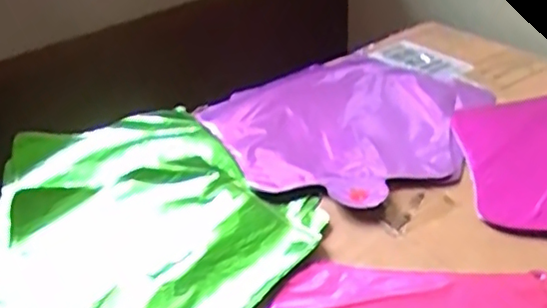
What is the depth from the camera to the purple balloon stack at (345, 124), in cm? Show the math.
Edge pixels: (198, 112), (463, 161)
Physical size across the view ≈ 25.5 cm
Size in the image = √((463 − 198)² + (161 − 112)²) = 269 px
Focal length ≈ 630 px
Depth = focal length × physical size / size in the image = 630 × 25.5 / 269 = 59.7 cm
